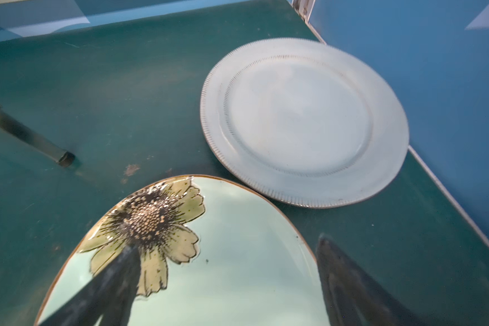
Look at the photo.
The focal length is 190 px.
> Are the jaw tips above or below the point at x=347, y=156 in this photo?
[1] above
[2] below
2
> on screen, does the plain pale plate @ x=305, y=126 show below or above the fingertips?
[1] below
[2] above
2
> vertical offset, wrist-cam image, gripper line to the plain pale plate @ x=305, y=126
Up: 0.010 m
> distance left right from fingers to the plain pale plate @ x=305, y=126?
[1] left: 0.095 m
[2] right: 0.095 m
2
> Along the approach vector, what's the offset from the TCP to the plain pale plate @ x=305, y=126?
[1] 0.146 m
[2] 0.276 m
1
